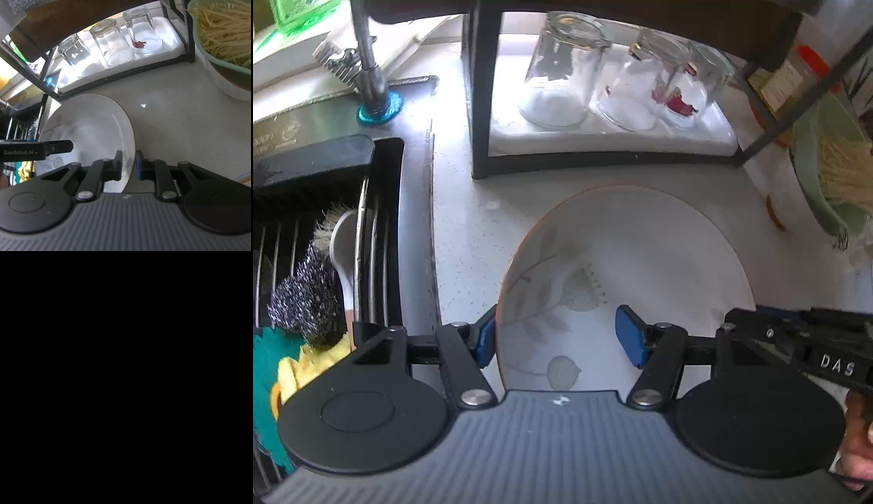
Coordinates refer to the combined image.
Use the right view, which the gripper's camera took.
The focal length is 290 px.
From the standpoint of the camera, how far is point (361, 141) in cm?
18.0

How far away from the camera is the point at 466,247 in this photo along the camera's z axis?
179 mm

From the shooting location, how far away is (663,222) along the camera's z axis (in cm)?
18.9

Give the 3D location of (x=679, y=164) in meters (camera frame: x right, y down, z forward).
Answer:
(0.111, -0.077, 0.257)

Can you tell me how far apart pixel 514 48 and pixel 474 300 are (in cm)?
24.4

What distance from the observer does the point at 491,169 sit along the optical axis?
193 mm

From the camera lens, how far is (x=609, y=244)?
0.617 ft

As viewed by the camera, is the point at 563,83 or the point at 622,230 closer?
the point at 622,230

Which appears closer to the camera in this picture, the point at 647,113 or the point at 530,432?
the point at 530,432

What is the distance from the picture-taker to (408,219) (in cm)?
17.4

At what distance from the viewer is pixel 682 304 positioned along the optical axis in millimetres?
196

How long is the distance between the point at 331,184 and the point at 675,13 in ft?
0.96

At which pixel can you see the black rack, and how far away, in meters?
(602, 159), 0.222 meters

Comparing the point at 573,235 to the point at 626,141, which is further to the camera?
the point at 626,141

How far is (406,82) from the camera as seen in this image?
21.1cm

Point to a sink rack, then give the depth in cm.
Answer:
[369, 240], 17.8 cm

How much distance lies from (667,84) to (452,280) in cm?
24.6

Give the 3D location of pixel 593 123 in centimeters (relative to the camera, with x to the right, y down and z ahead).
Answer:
(2.5, -10.1, 22.5)

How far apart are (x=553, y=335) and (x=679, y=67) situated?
0.24m
